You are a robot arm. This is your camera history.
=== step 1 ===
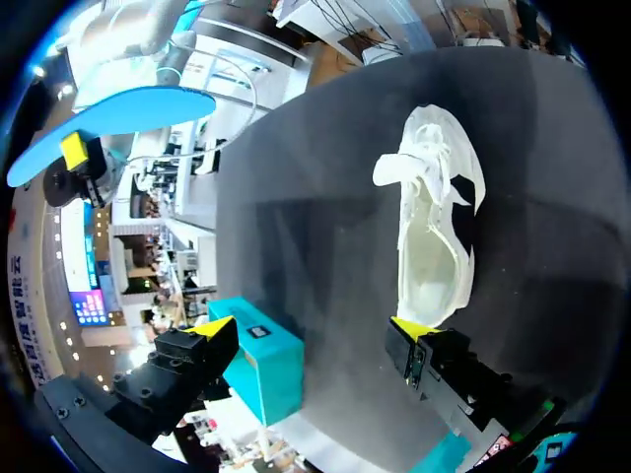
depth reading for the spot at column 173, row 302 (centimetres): 281
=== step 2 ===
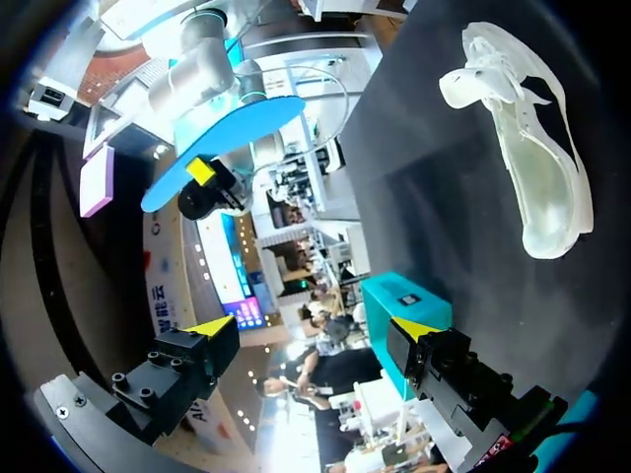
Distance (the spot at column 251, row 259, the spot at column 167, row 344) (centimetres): 705
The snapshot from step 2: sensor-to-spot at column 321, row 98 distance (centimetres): 133
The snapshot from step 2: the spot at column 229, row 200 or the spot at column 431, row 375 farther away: spot at column 229, row 200
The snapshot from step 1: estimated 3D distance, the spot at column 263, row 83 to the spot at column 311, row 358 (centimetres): 285
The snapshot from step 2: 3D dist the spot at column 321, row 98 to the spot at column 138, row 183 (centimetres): 572
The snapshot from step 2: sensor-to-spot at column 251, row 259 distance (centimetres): 679
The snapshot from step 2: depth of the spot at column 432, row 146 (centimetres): 35
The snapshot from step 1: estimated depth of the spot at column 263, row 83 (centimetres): 203
